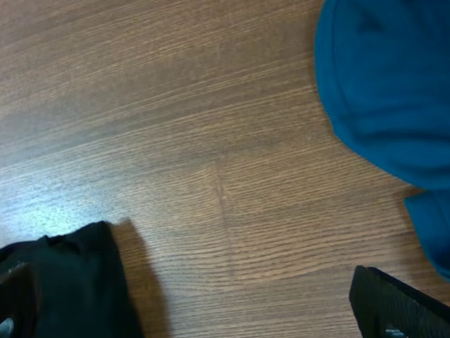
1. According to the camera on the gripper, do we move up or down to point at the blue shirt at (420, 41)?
up
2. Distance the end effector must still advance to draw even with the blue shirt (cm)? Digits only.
17.3
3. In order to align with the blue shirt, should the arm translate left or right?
right
